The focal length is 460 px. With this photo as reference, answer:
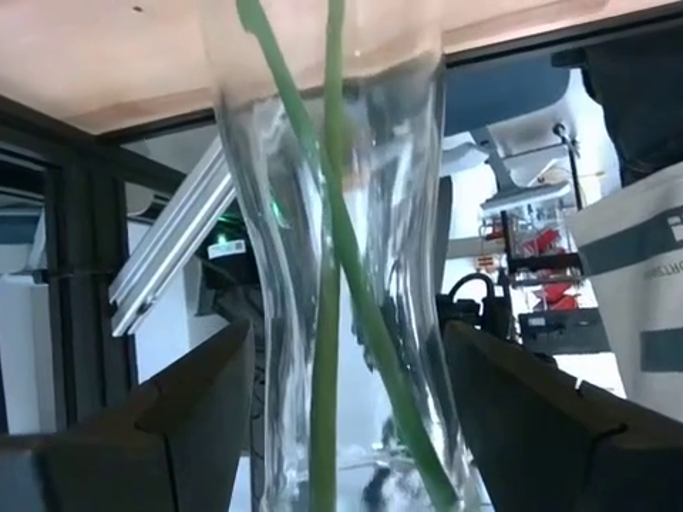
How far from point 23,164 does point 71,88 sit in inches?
1.97

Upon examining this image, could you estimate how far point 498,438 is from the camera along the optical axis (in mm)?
83

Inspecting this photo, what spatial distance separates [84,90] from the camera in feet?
0.654

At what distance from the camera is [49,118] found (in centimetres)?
21.0

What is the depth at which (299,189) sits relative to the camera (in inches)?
4.81

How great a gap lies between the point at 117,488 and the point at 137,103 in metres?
0.216

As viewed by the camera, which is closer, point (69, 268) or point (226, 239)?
point (69, 268)

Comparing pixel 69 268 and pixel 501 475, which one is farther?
pixel 69 268

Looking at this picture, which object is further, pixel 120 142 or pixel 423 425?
pixel 120 142

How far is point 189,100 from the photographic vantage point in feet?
0.739

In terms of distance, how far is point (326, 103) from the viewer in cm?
12.5

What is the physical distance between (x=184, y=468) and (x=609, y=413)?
2.33 inches

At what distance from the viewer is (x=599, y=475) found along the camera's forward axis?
0.059 metres

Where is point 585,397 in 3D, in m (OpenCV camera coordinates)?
(0.036, 0.021, 0.071)

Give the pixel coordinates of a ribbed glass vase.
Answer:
[397, 171]

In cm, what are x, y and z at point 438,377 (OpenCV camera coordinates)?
(2.4, 3.0, 11.6)

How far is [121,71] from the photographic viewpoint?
7.53 inches

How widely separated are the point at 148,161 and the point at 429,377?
21.0 cm
